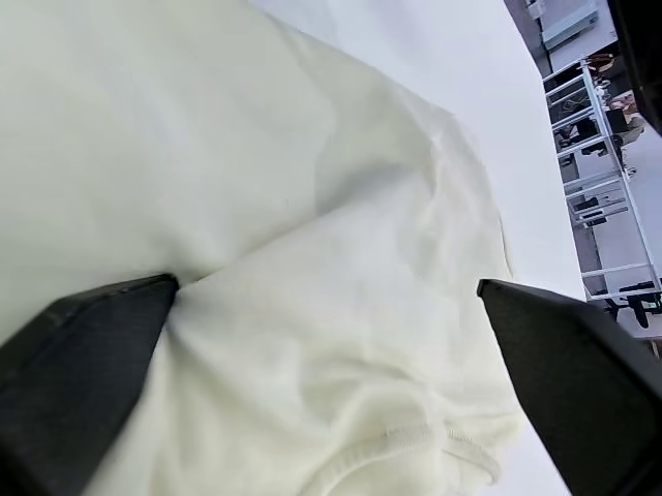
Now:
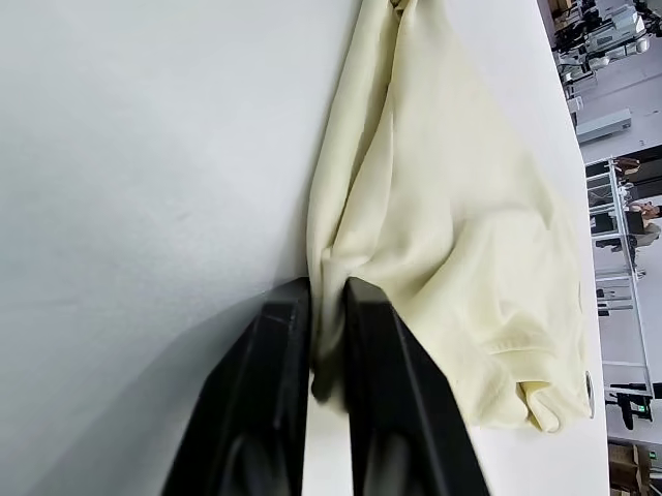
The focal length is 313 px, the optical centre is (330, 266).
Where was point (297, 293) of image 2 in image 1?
on the gripper
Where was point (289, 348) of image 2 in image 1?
on the gripper
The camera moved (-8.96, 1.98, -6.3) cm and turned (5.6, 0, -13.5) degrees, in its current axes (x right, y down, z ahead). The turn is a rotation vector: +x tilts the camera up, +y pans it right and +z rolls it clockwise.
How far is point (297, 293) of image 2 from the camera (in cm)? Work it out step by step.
Same point in image 1: it moves with the camera, so can't triangulate
Depth ≈ 8.3 cm
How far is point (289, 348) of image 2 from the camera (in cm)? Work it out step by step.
Same point in image 1: it moves with the camera, so can't triangulate
Depth ≈ 6.6 cm
